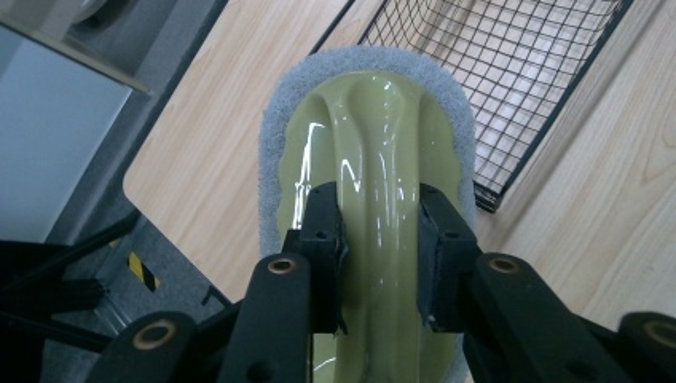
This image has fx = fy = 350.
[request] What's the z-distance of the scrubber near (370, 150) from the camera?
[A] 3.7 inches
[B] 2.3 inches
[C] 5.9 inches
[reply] [A]
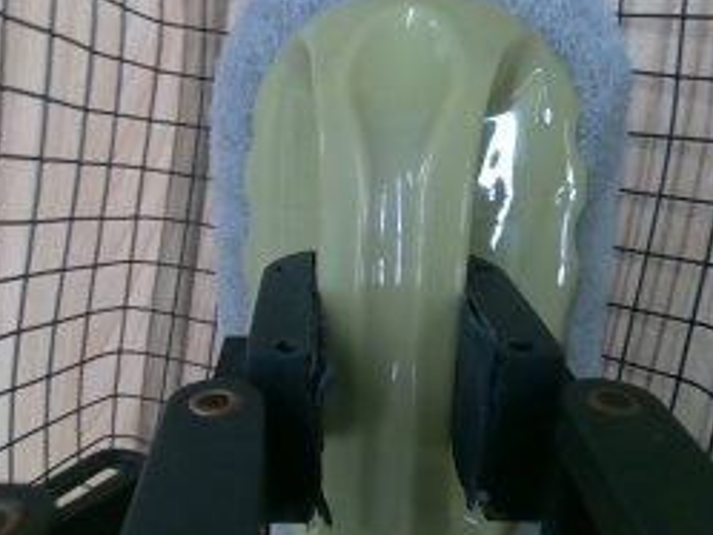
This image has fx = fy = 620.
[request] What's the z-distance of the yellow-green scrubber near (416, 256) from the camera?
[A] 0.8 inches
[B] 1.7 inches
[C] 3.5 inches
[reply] [C]
